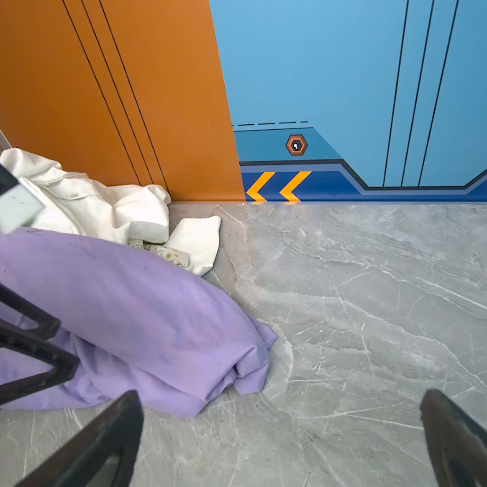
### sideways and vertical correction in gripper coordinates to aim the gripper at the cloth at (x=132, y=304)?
Left by 186 mm, then down by 140 mm

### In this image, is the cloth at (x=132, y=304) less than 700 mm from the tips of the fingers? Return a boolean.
True

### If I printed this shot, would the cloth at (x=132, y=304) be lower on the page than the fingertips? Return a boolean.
False

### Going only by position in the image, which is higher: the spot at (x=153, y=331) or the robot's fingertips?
The spot at (x=153, y=331)

